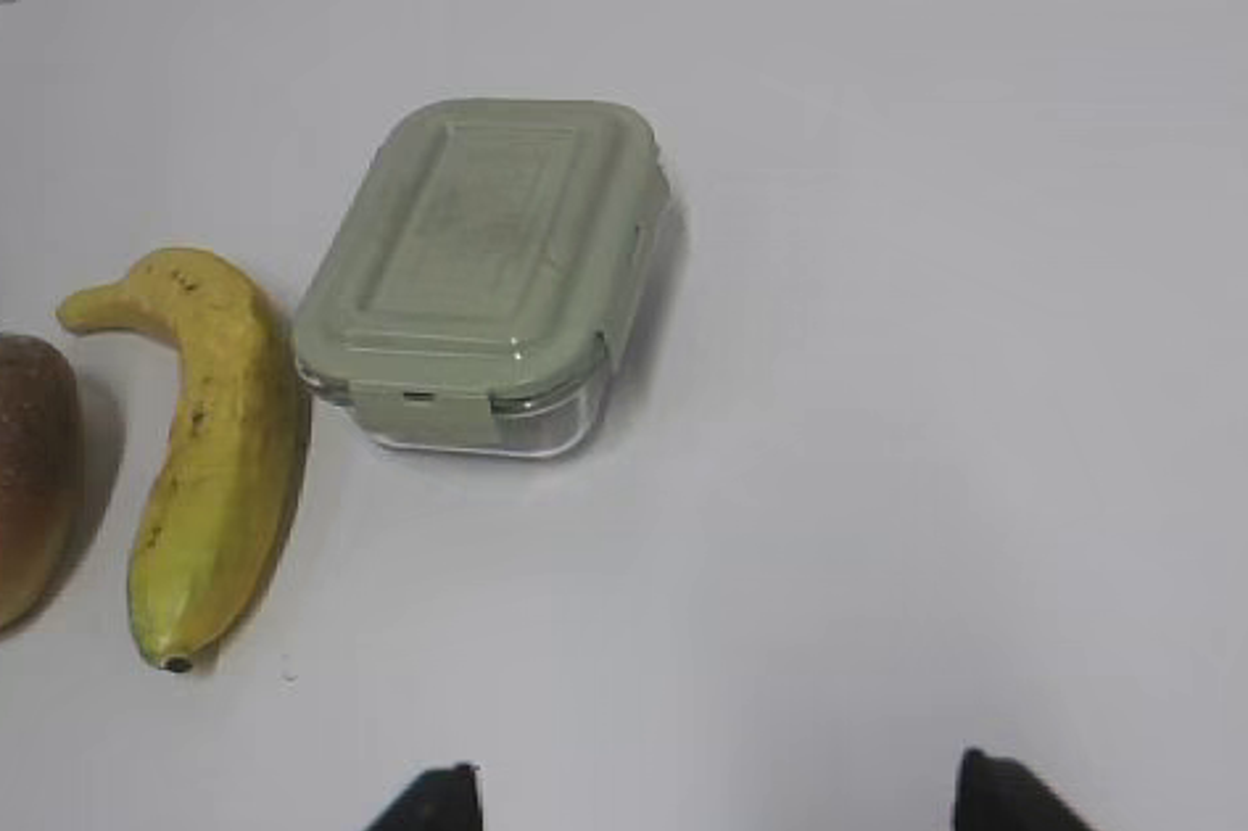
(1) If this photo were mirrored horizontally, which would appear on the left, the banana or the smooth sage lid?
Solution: The smooth sage lid.
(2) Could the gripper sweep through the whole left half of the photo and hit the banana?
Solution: Yes.
